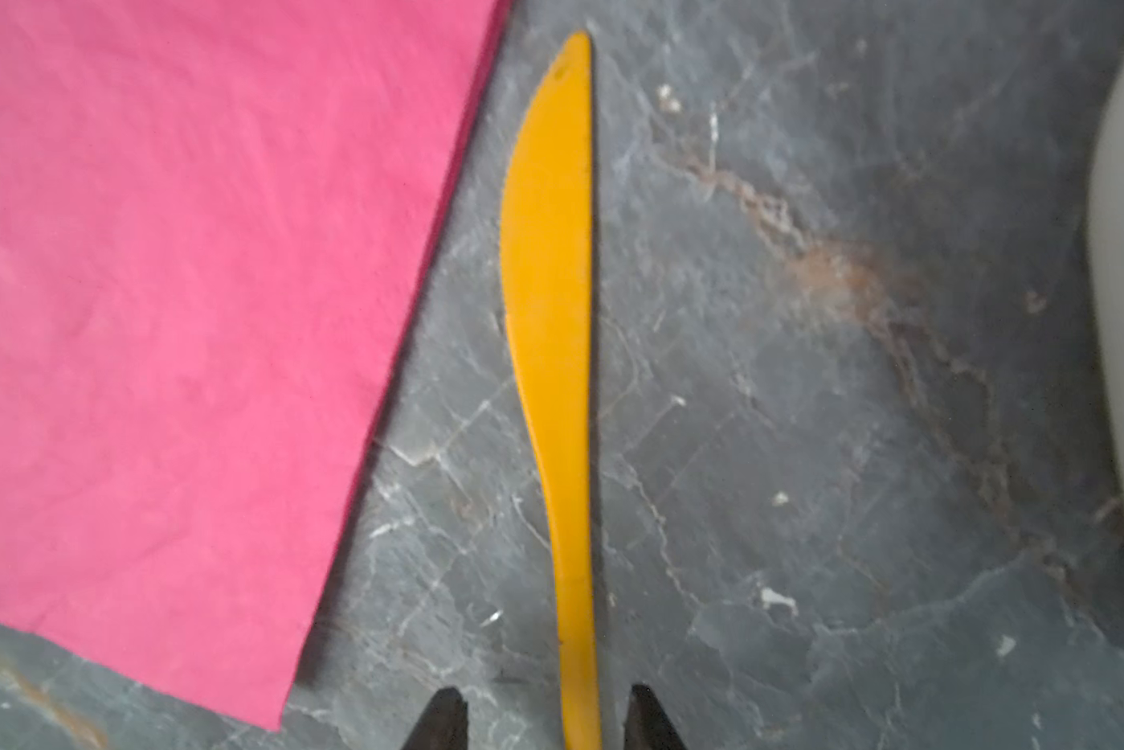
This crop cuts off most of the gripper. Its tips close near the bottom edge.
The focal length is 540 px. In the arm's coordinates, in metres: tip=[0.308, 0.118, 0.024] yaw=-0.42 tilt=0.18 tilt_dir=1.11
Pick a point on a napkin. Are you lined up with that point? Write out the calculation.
Napkin: at (79, 292)
Going straight down, the gripper lands at: (537, 667)
Offset right in the picture ~ -0.072 m
Offset up in the picture ~ 0.070 m
Picture right, in the arm's axes = (cos(yaw), sin(yaw)) = (cos(-0.42), sin(-0.42)) = (0.913, -0.408)
Picture up, in the arm's axes = (-sin(yaw), cos(yaw)) = (0.408, 0.913)
Move = offset right * picture right + offset up * picture up = -0.072 * (0.913, -0.408) + 0.070 * (0.408, 0.913) = (-0.037, 0.093) m
New position = tip + move = (0.308, 0.118) + (-0.037, 0.093) = (0.271, 0.211) m
Length of the move = sqrt((-0.037)**2 + 0.093**2) = 0.100 m
Lined up (within 0.02 m)? 0.100 >= 0.02, so no
